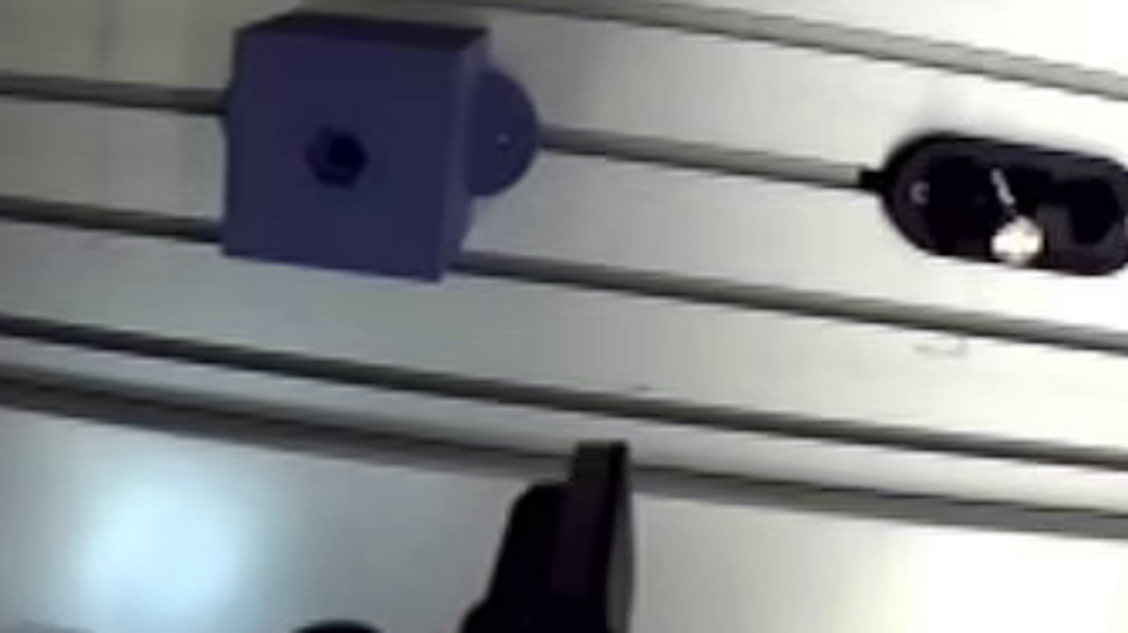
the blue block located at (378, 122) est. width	78mm
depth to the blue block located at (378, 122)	391mm
